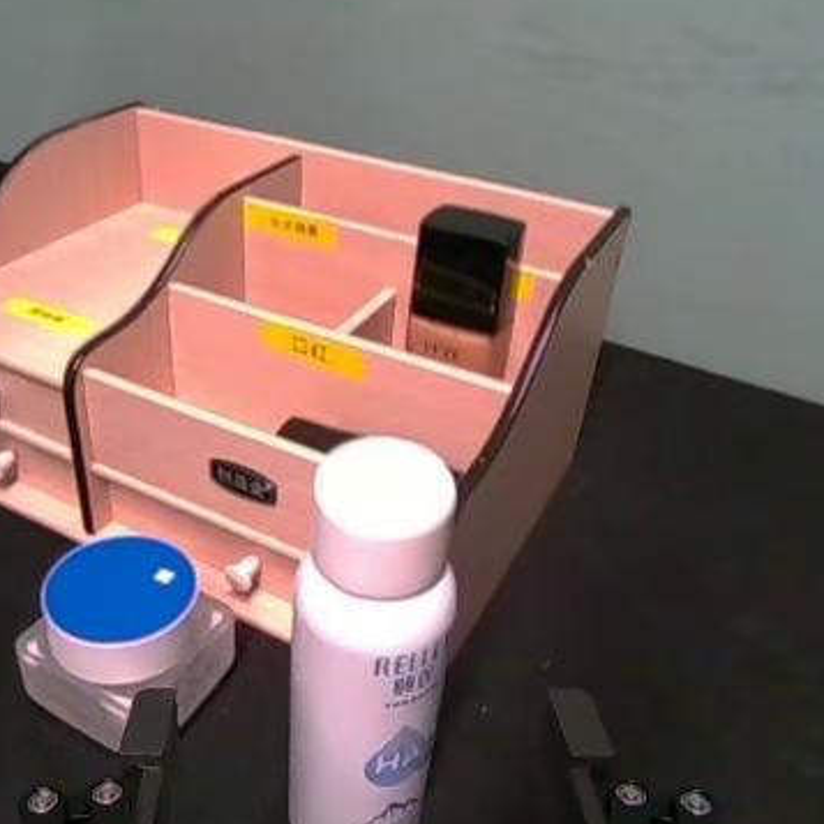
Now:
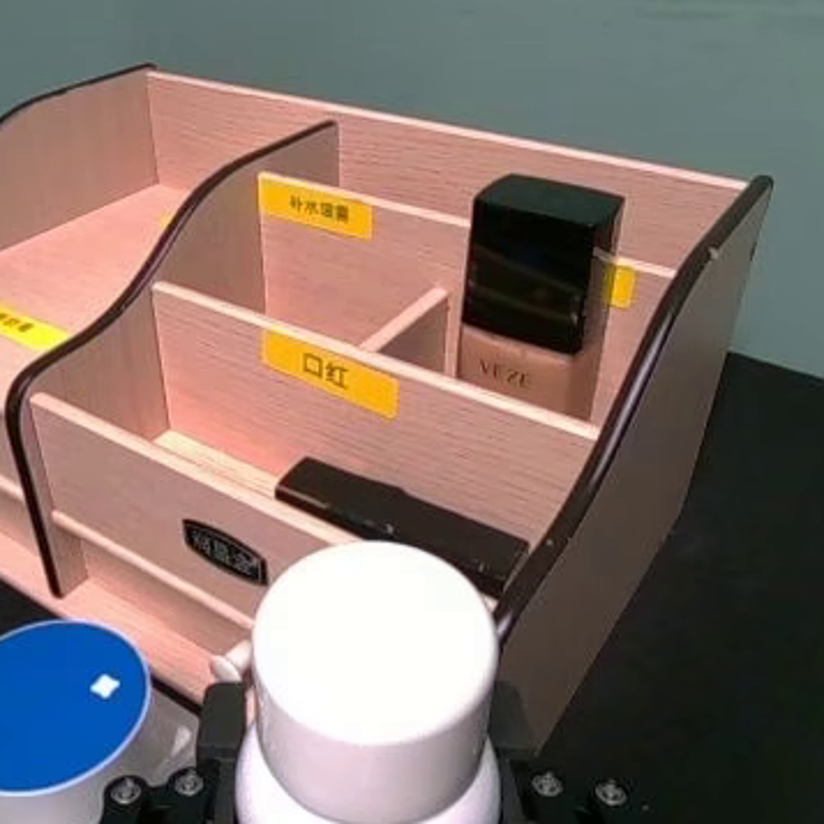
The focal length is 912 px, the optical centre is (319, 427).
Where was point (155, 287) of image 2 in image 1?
[171, 286]
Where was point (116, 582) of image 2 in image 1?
[140, 518]
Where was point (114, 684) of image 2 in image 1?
[171, 574]
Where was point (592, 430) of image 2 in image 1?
[506, 386]
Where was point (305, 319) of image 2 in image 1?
[279, 313]
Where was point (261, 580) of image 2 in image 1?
[271, 501]
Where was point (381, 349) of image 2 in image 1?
[352, 333]
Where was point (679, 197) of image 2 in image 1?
[564, 221]
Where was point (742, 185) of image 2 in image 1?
[609, 213]
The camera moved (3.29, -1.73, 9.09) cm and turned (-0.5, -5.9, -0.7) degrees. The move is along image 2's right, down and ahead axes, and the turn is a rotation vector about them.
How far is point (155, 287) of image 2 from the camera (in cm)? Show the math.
Same point in image 1: (171, 286)
Lens distortion: small
Without the rotation = (171, 286) rotated by (0.5, 5.9, 0.7) degrees = (268, 278)
Parallax in x = 268 - 155 = 113 px
Pixels from centre = 268 - 319 = -51 px
Depth = (focal length * move right - pixels from centre * move ahead) / parallax = (912 * 3.29 - (-51) * 9.09) / 113 = (3000.48 - (-463.59)) / 113 = 3464.07 / 113 = 30.7 cm
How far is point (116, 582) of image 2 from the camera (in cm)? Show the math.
Same point in image 1: (140, 518)
Lens distortion: small
Without the rotation = (140, 518) rotated by (0.5, 5.9, 0.7) degrees = (235, 507)
Parallax in x = 235 - 116 = 119 px
Pixels from centre = 235 - 319 = -84 px
Depth = (focal length * move right - pixels from centre * move ahead) / parallax = (912 * 3.29 - (-84) * 9.09) / 119 = (3000.48 - (-763.56)) / 119 = 3764.04 / 119 = 31.6 cm
